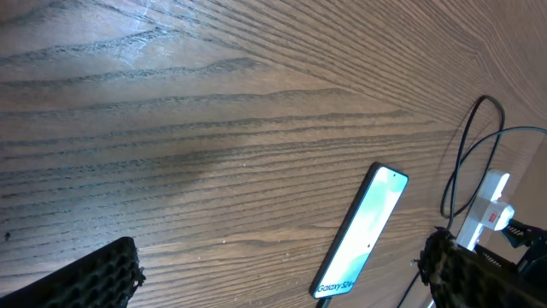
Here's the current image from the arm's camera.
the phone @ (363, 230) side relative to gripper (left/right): right
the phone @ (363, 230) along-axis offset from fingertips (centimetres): 15.9
